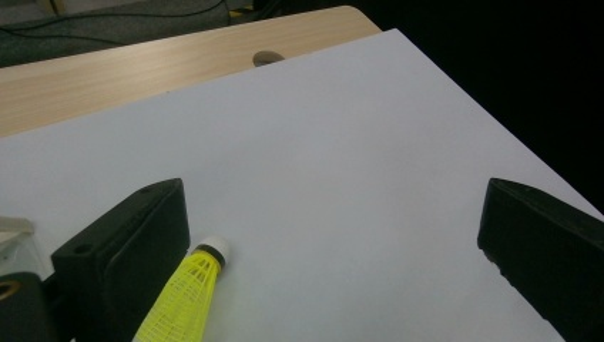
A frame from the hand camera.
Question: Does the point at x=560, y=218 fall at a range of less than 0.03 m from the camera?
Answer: No

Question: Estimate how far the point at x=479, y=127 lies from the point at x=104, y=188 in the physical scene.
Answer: ~466 mm

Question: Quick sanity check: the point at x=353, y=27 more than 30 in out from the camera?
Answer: No

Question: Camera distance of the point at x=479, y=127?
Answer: ~442 mm

